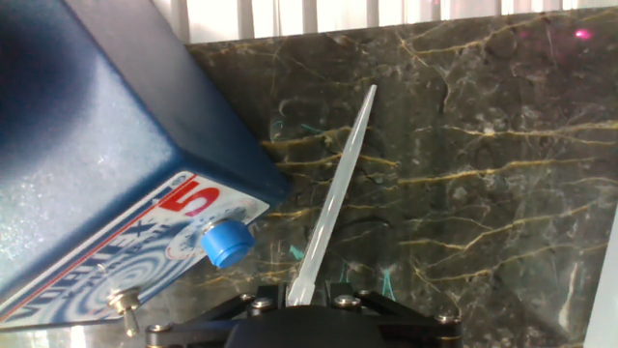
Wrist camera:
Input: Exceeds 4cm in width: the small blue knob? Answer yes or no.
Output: no
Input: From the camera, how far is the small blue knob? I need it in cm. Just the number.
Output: 20.4
